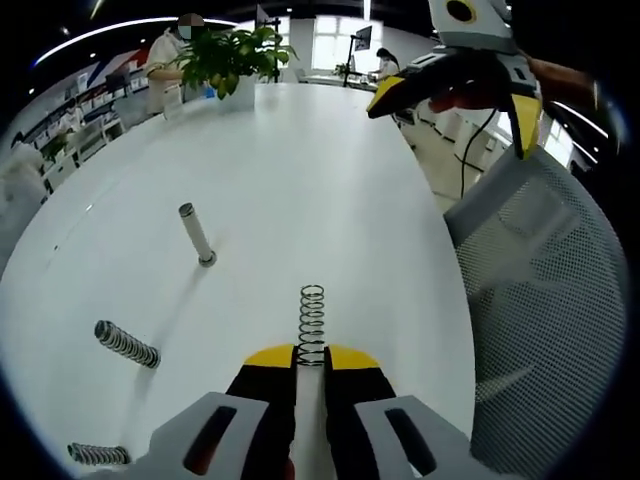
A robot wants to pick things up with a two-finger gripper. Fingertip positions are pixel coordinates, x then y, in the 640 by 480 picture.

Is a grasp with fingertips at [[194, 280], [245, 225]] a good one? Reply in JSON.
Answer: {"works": false, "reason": "misses"}

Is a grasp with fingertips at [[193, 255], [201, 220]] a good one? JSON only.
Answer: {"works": true}

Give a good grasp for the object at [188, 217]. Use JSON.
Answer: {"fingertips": [[186, 261], [208, 217]]}

